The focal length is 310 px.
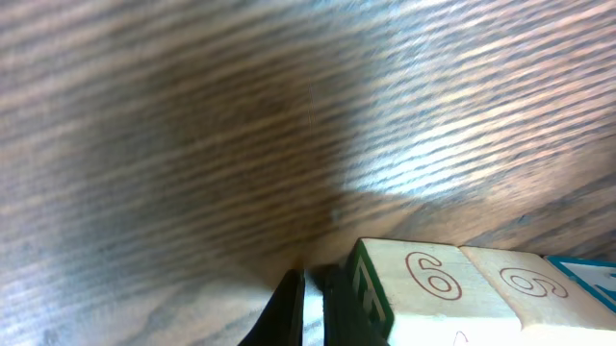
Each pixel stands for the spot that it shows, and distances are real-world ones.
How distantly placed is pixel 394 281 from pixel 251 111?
5.4 cm

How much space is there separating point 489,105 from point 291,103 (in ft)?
0.164

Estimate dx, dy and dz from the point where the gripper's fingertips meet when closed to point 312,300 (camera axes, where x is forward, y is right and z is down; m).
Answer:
(0.003, 0.002, 0.006)

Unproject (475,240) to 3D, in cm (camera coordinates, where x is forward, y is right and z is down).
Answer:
(9.5, 5.1, 2.0)

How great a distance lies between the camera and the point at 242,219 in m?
0.086

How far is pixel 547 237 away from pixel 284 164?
0.085m

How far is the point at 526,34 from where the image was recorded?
0.237 feet

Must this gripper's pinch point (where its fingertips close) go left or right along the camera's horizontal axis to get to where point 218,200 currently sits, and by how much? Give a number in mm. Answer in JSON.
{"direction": "left", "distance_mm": 23}

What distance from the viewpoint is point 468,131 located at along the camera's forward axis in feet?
0.264

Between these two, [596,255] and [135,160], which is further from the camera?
[596,255]

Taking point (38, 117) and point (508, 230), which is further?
point (508, 230)

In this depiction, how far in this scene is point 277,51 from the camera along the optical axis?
7.0cm

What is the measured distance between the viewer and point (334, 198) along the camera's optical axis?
0.279 ft

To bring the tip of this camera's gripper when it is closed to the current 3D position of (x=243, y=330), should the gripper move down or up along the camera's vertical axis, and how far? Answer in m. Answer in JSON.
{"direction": "down", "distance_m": 0.018}

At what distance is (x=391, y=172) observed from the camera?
8.3 centimetres

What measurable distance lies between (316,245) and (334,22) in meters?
0.059

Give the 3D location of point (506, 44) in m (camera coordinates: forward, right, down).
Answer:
(0.073, 0.046, -0.030)

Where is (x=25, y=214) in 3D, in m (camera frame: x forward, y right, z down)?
(0.080, -0.074, 0.011)

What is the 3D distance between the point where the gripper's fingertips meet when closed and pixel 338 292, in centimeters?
2.2

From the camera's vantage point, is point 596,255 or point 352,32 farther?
point 596,255

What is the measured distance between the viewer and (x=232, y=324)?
100 mm

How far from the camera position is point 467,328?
0.068m

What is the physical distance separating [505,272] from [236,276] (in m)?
0.077

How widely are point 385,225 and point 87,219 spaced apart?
3.20 inches

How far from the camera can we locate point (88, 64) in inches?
2.67
